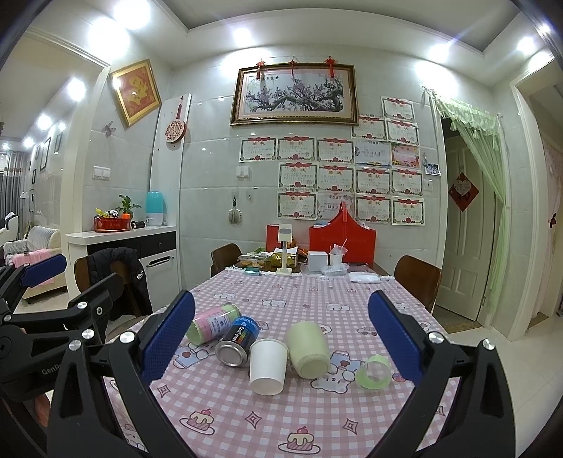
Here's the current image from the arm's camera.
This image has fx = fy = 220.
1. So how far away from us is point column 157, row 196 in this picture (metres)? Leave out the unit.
1.56
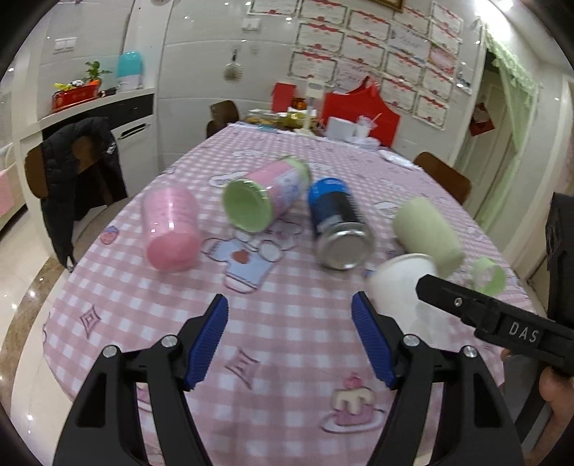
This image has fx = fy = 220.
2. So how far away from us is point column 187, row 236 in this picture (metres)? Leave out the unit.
0.18
